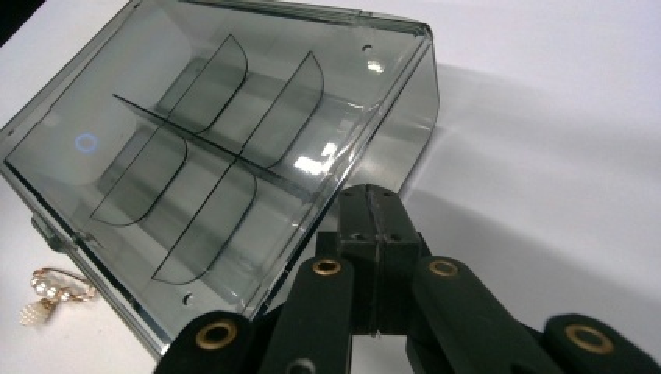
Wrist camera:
1. From the camera, how far is pixel x=63, y=304? No need to be exact.
~7 inches
2. Please report the distance between the lens and pixel x=53, y=148. No need to be exact.
~8 inches
3. Distance between pixel x=496, y=342 and pixel x=460, y=178 please
No need to be exact.
~4 inches
4. Is pixel x=593, y=156 at a shallower depth than pixel x=156, y=106? Write 1 for yes and 0 for no.
1
5. Work out how far pixel x=136, y=220 is from the camera's viewpoint. No need to be exact.
~7 inches
6. Pixel x=460, y=178 is how far from the camera? No need to be exact.
~5 inches
